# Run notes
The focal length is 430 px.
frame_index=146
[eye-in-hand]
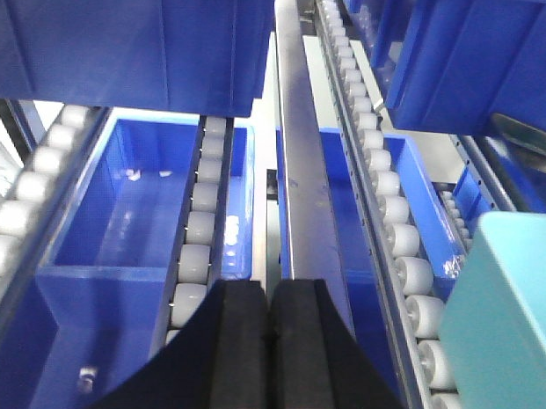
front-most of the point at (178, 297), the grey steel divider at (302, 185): The point at (178, 297).
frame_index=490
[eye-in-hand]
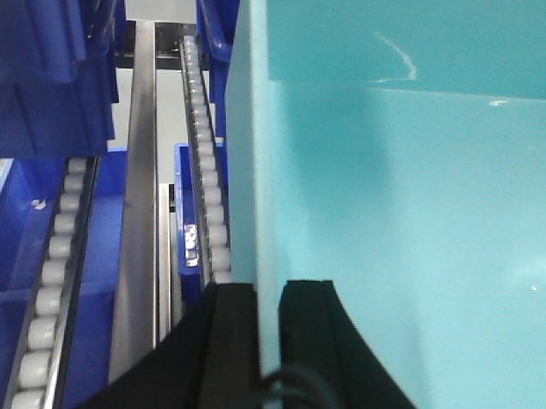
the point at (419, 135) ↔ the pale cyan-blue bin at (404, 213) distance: 5 cm.
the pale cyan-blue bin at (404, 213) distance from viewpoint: 22 cm.
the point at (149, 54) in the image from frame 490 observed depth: 74 cm.
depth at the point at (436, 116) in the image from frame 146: 47 cm.
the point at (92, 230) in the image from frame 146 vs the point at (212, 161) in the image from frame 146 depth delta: 48 cm.
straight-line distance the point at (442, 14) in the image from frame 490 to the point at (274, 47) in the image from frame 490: 9 cm.
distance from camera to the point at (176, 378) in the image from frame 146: 8 cm.
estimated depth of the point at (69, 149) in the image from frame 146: 45 cm.
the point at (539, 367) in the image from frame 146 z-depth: 21 cm.
